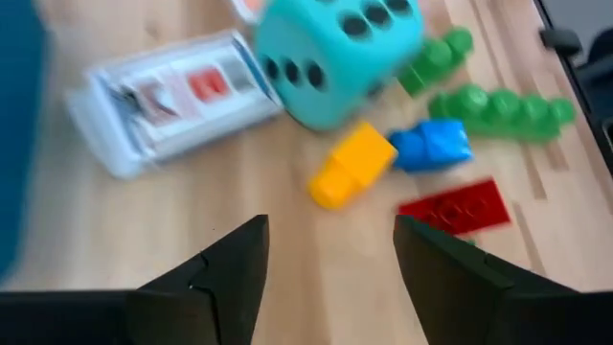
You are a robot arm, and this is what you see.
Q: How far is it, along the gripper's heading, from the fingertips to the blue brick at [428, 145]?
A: Still 11.5 cm.
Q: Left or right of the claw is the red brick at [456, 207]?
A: It's right for the red brick at [456, 207].
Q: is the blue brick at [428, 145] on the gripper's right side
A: yep
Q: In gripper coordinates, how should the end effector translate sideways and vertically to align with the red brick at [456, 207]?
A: It's 9.0 cm to the right and 3.6 cm down in the gripper's frame.
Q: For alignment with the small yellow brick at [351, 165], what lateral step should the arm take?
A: Maybe 1.7 cm to the right.
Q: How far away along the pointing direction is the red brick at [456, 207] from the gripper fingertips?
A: Approx. 9.3 cm.
